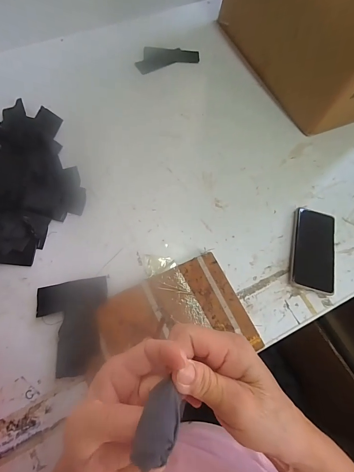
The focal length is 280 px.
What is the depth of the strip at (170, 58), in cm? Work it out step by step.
Edge pixels: (134, 65), (198, 51)
True size across the view ~ 16.5 cm
Apparent size = sqrt((198 - 134)**2 + (65 - 51)**2) = 66 px
Depth = focal length * true size / apparent size = 280 * 16.5 / 66 = 70.0 cm
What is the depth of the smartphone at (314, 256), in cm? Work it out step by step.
Edge pixels: (313, 210), (313, 290)
True size across the view ~ 14.8 cm
Apparent size = 290 - 210 = 80 px
Depth = focal length * true size / apparent size = 280 * 14.8 / 80 = 51.8 cm
